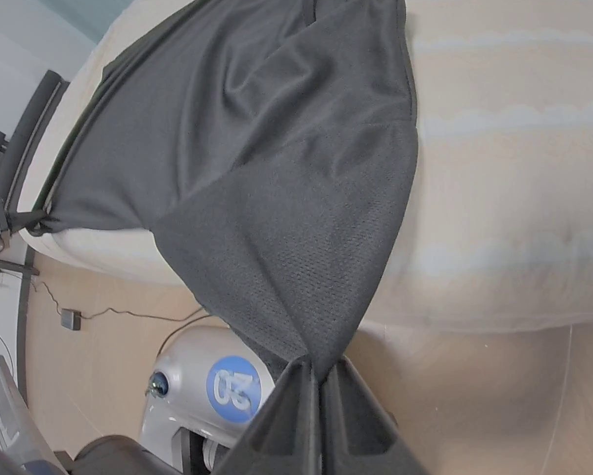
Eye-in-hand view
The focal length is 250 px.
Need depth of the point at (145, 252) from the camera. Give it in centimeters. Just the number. 22.9
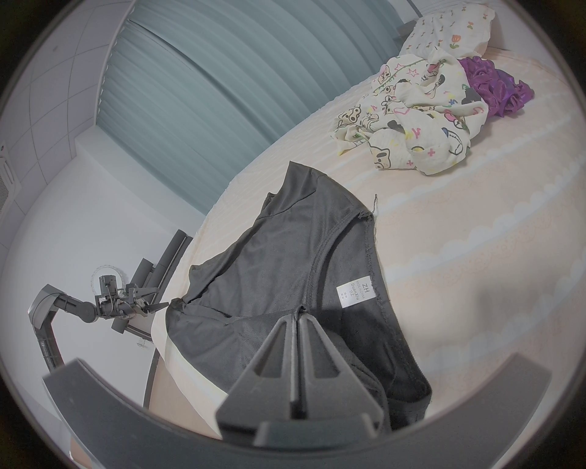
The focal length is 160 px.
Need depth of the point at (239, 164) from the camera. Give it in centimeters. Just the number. 167.2
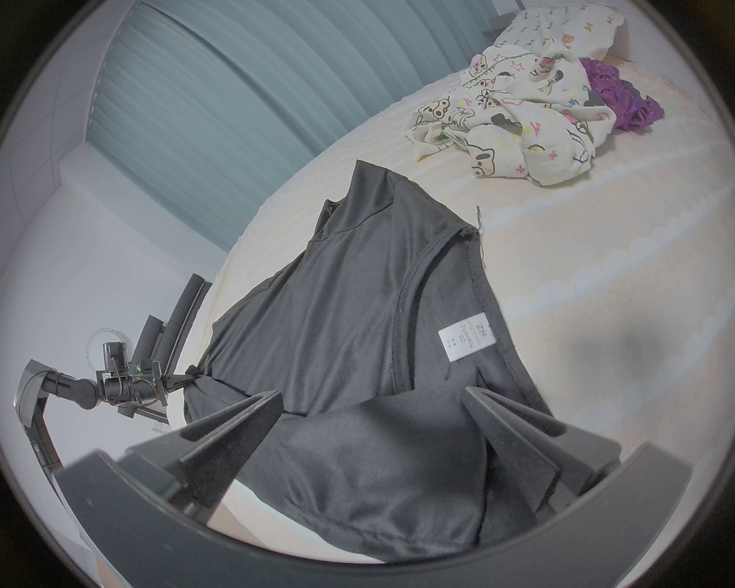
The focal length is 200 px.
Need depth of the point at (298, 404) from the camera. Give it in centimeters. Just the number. 16.1
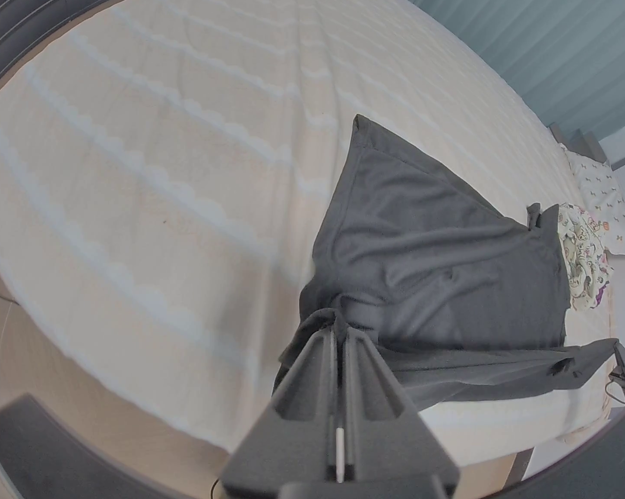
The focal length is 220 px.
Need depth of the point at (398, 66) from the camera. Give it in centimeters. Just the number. 31.7
